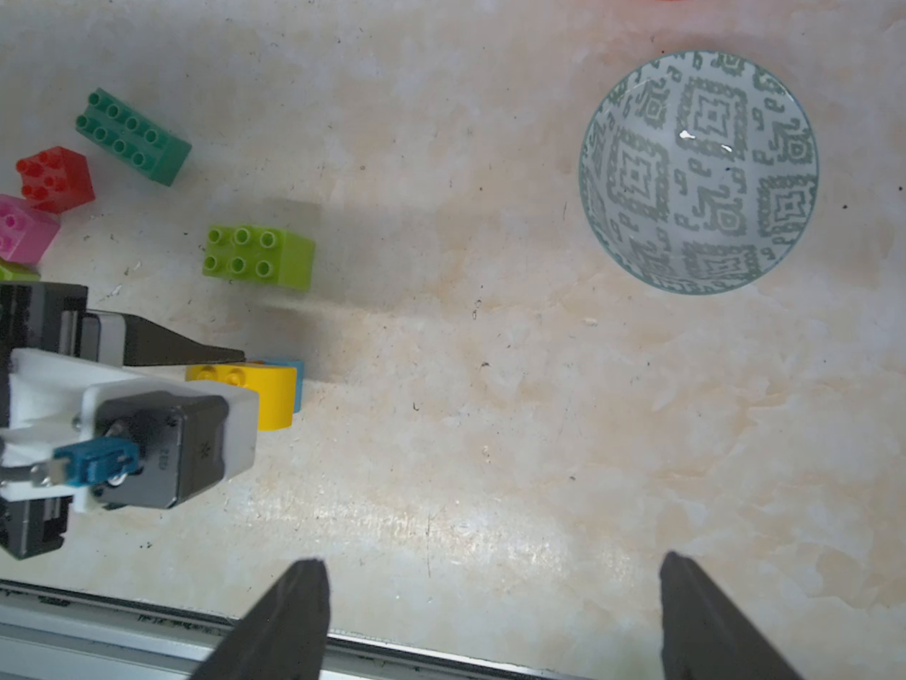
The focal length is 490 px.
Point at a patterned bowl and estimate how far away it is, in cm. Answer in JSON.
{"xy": [700, 148], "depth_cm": 27.5}
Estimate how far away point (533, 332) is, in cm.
29.9
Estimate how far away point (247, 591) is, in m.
0.31
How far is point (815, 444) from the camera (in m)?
0.28
